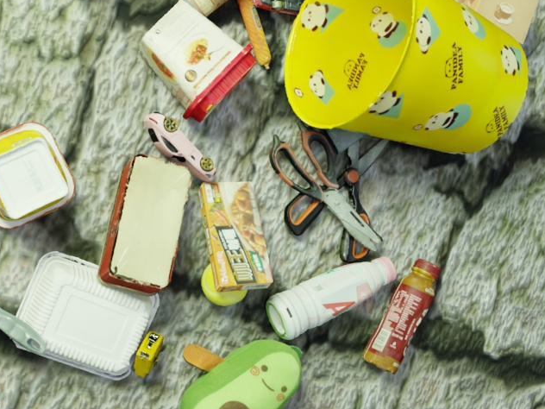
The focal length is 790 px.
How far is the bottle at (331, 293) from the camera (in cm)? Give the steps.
Opposite edges: (270, 324), (393, 262)
Physical size across the view ≈ 19.9 cm
Apparent size = √((393 − 270)² + (324 − 262)²) = 138 px
Depth = focal length × physical size / apparent size = 790 × 19.9 / 138 = 113.9 cm
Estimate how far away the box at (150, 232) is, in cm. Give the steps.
Opposite edges: (162, 158), (131, 289)
Physical size across the view ≈ 17.2 cm
Apparent size = √((162 − 131)² + (289 − 158)²) = 135 px
Depth = focal length × physical size / apparent size = 790 × 17.2 / 135 = 100.7 cm
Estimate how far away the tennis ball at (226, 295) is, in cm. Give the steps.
Opposite edges: (203, 270), (243, 299)
Physical size across the view ≈ 6.8 cm
Apparent size = √((243 − 203)² + (299 − 270)²) = 49 px
Depth = focal length × physical size / apparent size = 790 × 6.8 / 49 = 109.6 cm
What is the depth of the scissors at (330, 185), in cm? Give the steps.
Opposite edges: (301, 123), (349, 261)
Physical size across the view ≈ 20.8 cm
Apparent size = √((349 − 301)² + (261 − 123)²) = 146 px
Depth = focal length × physical size / apparent size = 790 × 20.8 / 146 = 112.5 cm
